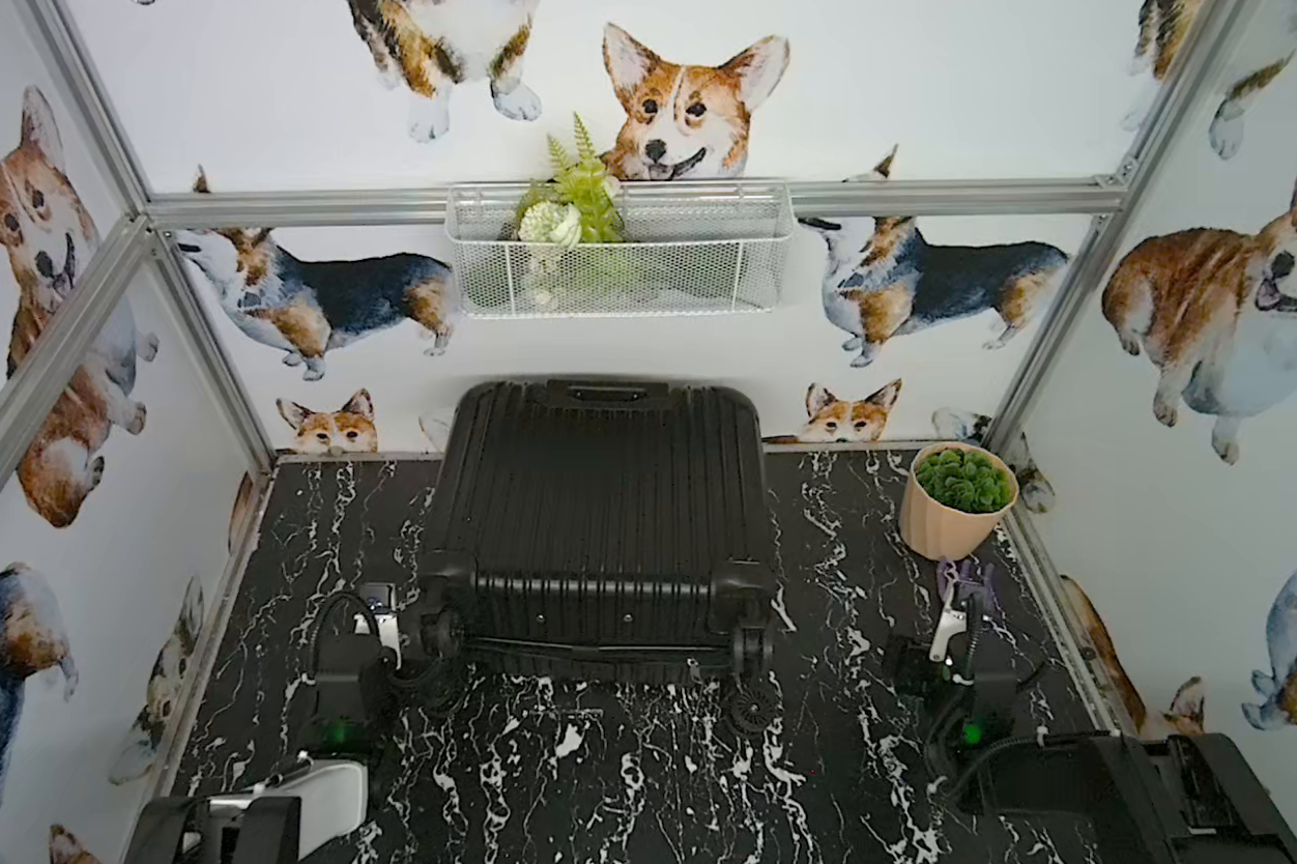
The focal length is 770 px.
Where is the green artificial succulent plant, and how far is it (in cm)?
(964, 480), 104.7 cm
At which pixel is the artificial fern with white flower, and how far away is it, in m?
(552, 226), 0.844 m
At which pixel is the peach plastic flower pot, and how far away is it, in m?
(938, 531), 1.039 m
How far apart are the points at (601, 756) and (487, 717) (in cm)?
15.0
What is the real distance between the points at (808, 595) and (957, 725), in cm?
35.0
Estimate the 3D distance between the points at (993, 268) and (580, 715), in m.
0.810
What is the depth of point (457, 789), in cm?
89.5
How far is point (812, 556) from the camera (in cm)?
111.1
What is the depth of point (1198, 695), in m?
0.887
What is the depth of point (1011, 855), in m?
0.845
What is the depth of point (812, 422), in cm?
125.2
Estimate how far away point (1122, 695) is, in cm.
101.0
